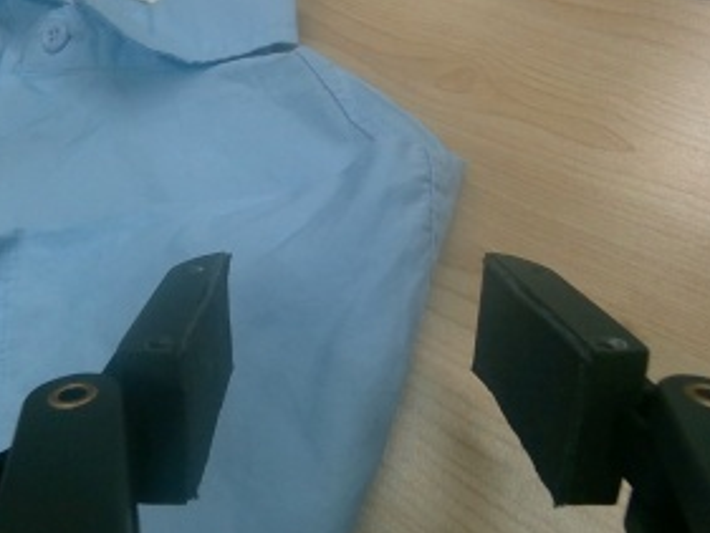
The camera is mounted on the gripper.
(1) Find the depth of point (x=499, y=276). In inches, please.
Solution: 3.6 in.
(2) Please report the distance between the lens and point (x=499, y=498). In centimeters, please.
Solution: 12.1 cm.
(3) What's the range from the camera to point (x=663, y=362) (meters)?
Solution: 0.136 m.
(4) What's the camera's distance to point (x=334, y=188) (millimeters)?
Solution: 135 mm.
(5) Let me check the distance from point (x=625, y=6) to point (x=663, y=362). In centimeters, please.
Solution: 13.9 cm.
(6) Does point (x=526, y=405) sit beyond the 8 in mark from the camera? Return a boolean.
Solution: False
